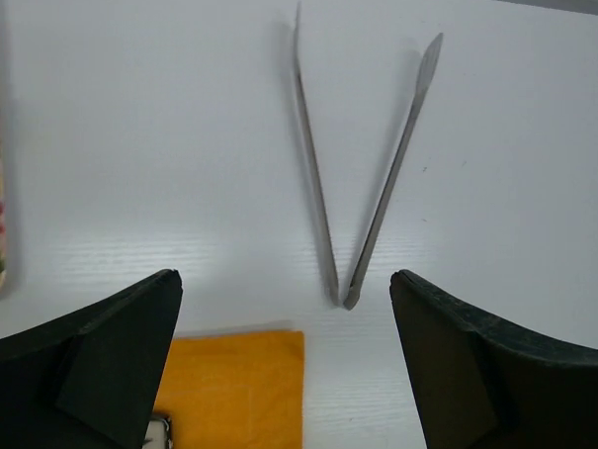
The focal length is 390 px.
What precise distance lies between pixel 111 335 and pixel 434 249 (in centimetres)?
32.9

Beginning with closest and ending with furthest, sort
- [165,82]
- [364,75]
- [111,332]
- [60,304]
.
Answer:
[111,332] < [60,304] < [165,82] < [364,75]

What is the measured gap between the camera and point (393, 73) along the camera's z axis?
0.38m

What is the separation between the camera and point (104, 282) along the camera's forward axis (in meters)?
0.31

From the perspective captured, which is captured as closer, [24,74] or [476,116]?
[24,74]

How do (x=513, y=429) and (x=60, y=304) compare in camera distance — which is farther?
(x=60, y=304)

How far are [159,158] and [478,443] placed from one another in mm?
315

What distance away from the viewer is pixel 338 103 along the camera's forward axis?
36.8cm

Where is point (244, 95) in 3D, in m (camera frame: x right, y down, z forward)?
(-0.049, -0.117, 0.351)

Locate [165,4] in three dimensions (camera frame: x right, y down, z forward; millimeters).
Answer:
(-119, -196, 346)

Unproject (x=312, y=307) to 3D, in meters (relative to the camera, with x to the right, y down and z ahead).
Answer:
(0.012, 0.073, 0.343)

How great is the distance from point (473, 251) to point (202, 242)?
0.26 m

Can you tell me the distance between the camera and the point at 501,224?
0.39 meters

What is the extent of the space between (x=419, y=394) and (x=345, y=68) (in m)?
0.33

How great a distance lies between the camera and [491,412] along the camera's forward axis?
0.236ft

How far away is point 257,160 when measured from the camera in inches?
13.68

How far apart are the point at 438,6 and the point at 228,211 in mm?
303

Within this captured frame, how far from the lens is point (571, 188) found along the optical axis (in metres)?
0.41

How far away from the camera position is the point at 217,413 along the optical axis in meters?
0.31

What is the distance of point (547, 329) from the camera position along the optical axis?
1.268 feet

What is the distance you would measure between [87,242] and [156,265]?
5.8cm

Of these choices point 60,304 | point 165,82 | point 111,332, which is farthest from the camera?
point 165,82

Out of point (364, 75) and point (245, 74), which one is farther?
point (364, 75)
